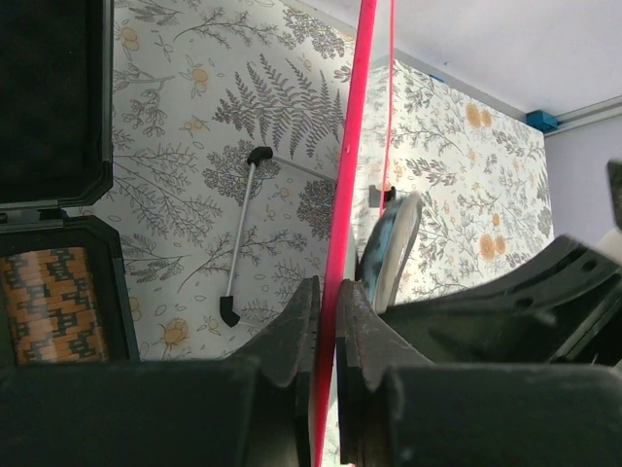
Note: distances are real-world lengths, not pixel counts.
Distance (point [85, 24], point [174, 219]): 14.7 cm
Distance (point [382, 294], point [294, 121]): 25.8 cm
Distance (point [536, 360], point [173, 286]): 24.9 cm
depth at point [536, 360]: 18.5 cm
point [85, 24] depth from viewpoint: 21.4 cm
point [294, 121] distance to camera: 41.3 cm
